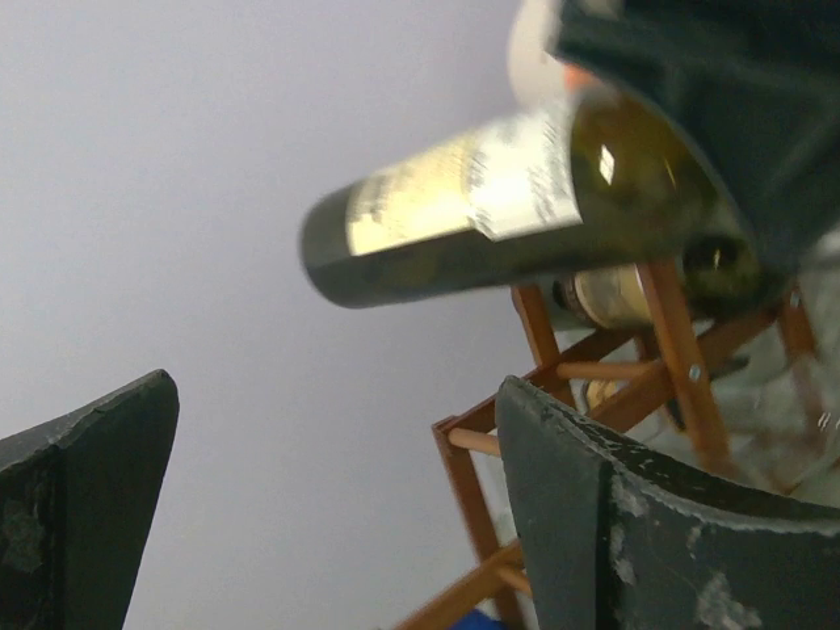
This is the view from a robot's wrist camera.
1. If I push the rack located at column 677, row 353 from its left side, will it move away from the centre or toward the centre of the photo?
Away from the centre.
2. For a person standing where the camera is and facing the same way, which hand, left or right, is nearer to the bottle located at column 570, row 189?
Right.
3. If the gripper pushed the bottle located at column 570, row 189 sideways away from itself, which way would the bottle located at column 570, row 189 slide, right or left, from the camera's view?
Right.
